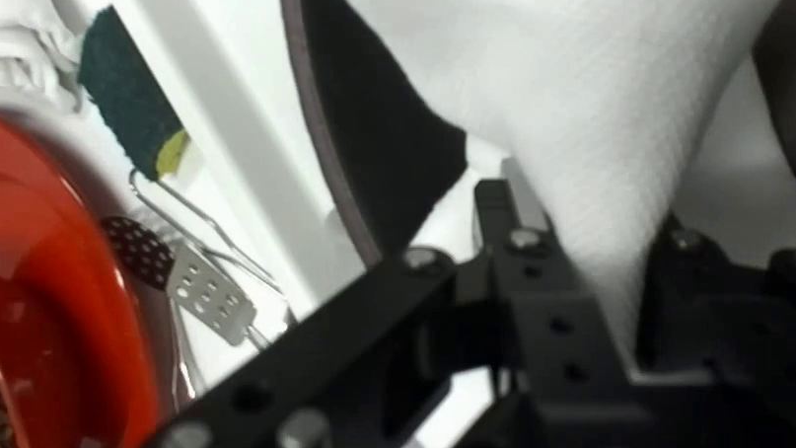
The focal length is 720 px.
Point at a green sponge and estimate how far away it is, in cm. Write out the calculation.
Position in the image: (141, 118)
Edge pixels: (87, 29), (171, 172)
Apparent size = √((171 - 87)² + (172 - 29)²) = 166 px
Real size ≈ 7.2 cm
Depth = focal length × real size / apparent size = 720 × 7.2 / 166 = 31.2 cm
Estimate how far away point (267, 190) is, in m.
0.268
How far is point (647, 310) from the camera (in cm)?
13.1
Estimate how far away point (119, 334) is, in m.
0.350
